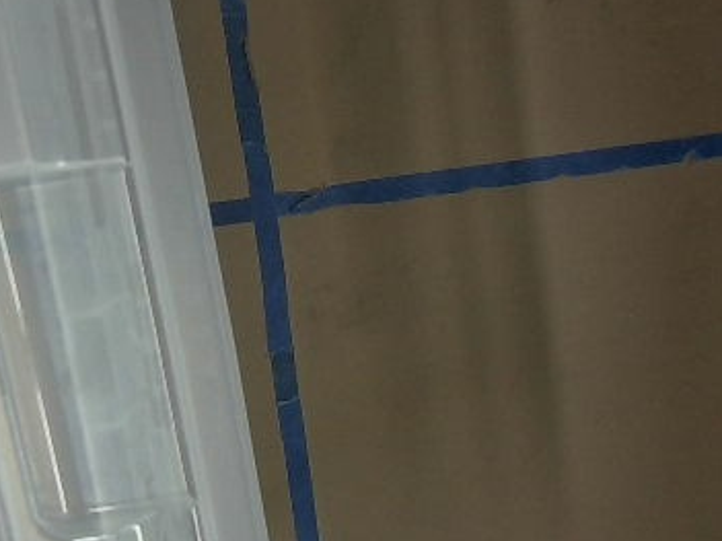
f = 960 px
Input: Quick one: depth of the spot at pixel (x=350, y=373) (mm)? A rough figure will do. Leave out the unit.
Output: 409
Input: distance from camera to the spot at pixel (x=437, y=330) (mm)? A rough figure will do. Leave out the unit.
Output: 409
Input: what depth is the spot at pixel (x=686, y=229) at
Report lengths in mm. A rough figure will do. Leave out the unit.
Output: 410
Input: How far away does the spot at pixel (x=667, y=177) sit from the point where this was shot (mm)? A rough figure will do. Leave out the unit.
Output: 405
